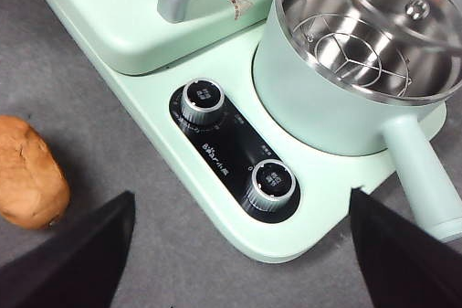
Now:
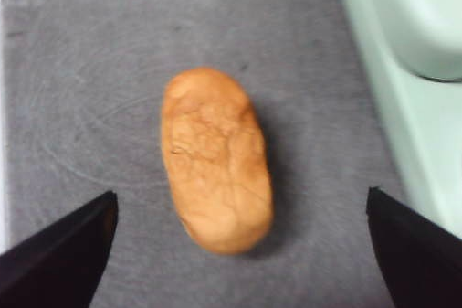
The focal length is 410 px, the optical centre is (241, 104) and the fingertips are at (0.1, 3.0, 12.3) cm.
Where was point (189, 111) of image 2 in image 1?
out of view
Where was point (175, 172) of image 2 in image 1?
out of view
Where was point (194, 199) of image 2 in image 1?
[7, 194]
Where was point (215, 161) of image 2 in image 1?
[15, 166]
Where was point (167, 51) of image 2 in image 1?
out of view
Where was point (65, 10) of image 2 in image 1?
out of view
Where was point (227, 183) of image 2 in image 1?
[27, 176]
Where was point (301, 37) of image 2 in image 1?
[66, 83]
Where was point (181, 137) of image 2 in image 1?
out of view
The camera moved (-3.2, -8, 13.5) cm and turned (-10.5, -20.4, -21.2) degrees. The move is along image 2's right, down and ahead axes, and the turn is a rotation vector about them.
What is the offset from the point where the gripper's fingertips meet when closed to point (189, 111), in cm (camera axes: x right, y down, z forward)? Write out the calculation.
Match in image 1: out of view, so can't triangulate
Estimated depth ≈ 20.1 cm
Right of the camera = (x - centre x) · depth / focal length = (189 - 241) · 20.1 / 410 = -2.5 cm
Down from the camera = (y - centre y) · depth / focal length = (111 - 104) · 20.1 / 410 = 0.3 cm
Offset = (right, down, depth) - fingertips = (-2.5, 0.3, 20.1) - (0.1, 3.0, 12.3) = (-2.6, -2.7, 7.8) cm
Would closing now pinch that exact spot? no
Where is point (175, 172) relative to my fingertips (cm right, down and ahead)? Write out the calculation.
Match in image 1: out of view, so can't triangulate
Estimated depth ≈ 19.3 cm
Right of the camera = (x - centre x) · depth / focal length = (175 - 241) · 19.3 / 410 = -3.1 cm
Down from the camera = (y - centre y) · depth / focal length = (172 - 104) · 19.3 / 410 = 3.2 cm
Offset = (right, down, depth) - fingertips = (-3.1, 3.2, 19.3) - (0.1, 3.0, 12.3) = (-3.2, 0.2, 7.0) cm
Would closing now pinch that exact spot? no
